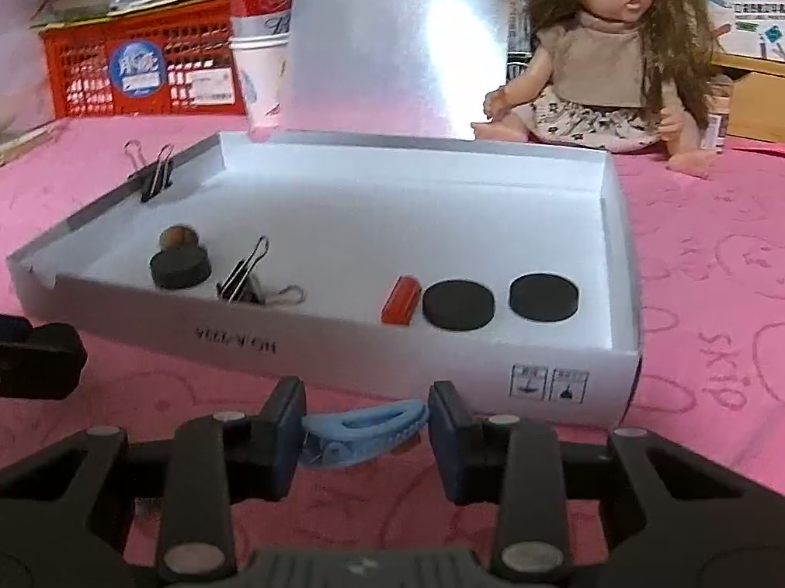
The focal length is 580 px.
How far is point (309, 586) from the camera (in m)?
0.052
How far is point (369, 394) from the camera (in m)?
0.215
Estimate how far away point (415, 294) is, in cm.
26.7
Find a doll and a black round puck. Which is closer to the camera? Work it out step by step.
Doll: at (615, 75), depth ≈ 45.5 cm
Black round puck: at (460, 306), depth ≈ 25.5 cm
Compare the depths: 25.5 < 45.5
Answer: black round puck
